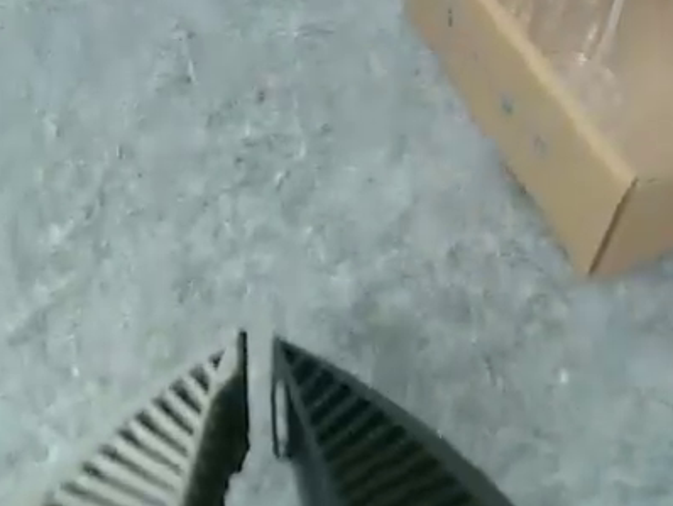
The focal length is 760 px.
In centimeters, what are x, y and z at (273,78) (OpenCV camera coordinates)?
(-2.3, -6.2, 27.1)

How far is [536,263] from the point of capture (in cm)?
22.9

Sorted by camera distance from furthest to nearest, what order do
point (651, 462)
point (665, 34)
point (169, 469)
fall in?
point (665, 34) → point (651, 462) → point (169, 469)

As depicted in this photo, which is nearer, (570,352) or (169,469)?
(169,469)

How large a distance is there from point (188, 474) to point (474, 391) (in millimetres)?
129

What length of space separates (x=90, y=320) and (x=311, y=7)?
0.144 meters

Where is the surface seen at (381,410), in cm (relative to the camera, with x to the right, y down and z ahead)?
(0.6, 2.3, 11.0)

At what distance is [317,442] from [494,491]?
0.98 inches

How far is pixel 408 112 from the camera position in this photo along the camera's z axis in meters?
0.259

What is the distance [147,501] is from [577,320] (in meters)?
0.158

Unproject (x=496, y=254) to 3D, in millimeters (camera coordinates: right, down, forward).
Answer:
(48, 0, 231)

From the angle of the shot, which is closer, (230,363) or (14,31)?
(230,363)

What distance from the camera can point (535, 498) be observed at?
19.7 centimetres

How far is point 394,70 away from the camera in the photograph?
270 millimetres

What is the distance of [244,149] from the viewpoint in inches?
10.07

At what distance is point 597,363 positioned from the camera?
0.213 metres

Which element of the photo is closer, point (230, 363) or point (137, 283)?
point (230, 363)

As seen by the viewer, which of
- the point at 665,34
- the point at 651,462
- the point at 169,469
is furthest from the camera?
the point at 665,34

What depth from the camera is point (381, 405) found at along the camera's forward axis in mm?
112

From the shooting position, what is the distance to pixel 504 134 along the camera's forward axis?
0.241 metres

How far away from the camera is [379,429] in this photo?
4.21 inches

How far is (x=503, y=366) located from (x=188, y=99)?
0.142 m
